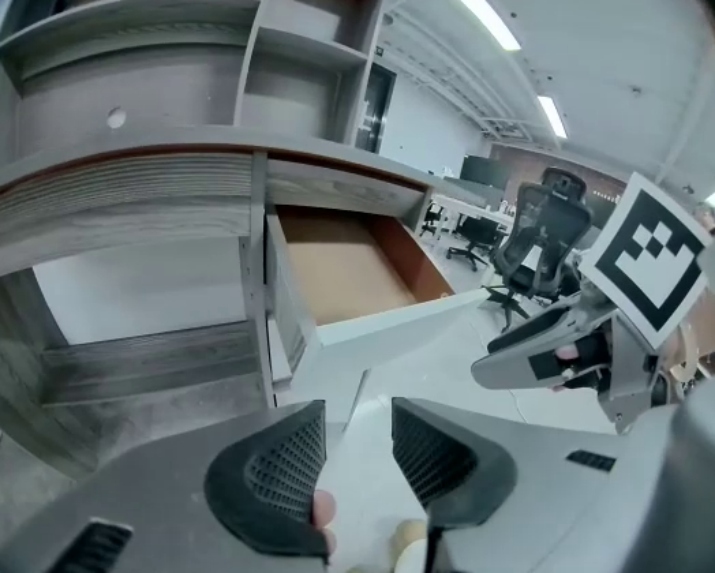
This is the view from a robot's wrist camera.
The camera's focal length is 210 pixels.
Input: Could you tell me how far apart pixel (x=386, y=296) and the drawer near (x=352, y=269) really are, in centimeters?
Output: About 5.6 centimeters, straight-line.
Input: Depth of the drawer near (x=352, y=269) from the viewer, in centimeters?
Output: It's roughly 26.5 centimeters from the lens.
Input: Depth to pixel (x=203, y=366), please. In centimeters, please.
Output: Close to 39.1 centimeters.
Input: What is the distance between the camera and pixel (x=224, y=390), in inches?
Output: 23.1 inches from the camera.
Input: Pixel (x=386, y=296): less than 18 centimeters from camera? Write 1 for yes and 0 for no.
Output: 0
